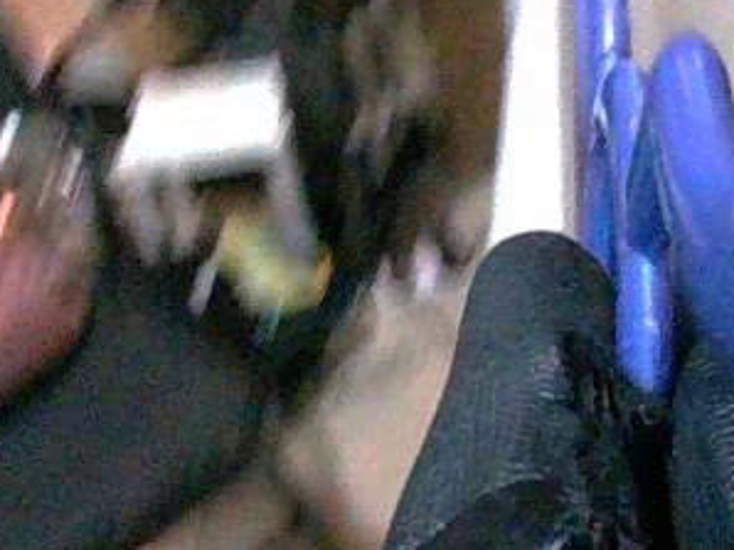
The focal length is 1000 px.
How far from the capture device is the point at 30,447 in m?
0.902

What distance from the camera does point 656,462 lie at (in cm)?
6.8

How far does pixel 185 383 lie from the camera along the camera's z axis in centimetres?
92.2

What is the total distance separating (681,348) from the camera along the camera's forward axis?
7.6 centimetres

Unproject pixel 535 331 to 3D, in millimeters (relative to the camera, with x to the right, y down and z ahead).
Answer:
(13, 4, 74)

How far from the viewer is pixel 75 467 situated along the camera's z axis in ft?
2.883

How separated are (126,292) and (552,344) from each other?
0.980 metres

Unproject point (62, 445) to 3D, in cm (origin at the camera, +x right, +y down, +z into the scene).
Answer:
(-24.7, 13.9, 89.7)

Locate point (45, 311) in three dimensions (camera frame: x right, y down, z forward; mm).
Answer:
(-278, 30, 944)

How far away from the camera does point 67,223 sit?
0.977 m

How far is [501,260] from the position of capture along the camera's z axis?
87mm

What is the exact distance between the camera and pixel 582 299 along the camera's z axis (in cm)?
7.8

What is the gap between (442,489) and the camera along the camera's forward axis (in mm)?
65
